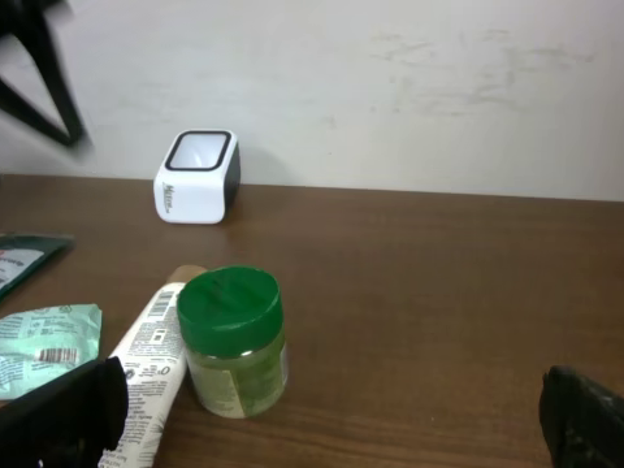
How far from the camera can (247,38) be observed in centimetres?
56.2

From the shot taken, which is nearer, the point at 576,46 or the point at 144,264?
the point at 144,264

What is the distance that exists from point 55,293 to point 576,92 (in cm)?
64.7

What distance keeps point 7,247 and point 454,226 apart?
523mm

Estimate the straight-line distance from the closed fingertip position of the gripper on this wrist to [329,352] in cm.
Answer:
25.5

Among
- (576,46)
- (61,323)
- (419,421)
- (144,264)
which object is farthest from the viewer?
(576,46)

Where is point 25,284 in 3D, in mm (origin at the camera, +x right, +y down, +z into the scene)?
(-297, 52, 441)

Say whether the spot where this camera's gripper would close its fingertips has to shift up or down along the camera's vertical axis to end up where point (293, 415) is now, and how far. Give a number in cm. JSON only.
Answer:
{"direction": "down", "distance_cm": 9.1}

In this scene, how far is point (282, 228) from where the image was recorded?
53.1 cm

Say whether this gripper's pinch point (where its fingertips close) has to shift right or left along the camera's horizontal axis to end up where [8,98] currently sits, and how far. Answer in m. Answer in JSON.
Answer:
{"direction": "left", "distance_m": 0.152}

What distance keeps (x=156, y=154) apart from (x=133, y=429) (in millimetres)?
501

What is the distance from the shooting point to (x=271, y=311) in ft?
0.858

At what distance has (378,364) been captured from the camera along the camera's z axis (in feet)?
1.079

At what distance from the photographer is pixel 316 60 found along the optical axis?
560 mm

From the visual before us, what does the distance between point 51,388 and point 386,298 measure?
1.138 feet

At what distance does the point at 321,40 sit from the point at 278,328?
417 mm

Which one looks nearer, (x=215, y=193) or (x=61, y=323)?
(x=61, y=323)

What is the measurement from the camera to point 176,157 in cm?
55.6

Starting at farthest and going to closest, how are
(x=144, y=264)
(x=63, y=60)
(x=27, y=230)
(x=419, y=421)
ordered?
(x=63, y=60)
(x=27, y=230)
(x=144, y=264)
(x=419, y=421)

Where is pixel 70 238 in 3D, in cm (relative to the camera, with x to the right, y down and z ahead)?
(-29.4, 0.6, 52.0)

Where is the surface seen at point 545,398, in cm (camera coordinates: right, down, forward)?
(5.2, 3.7, 9.2)

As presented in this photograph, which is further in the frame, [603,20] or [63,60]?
[63,60]

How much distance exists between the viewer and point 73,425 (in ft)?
0.269

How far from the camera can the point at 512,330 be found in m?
0.357

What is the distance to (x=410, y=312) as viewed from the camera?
0.382 m

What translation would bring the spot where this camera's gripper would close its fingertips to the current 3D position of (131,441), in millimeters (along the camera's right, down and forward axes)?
(-106, 86, 150)

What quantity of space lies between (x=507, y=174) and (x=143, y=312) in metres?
0.505
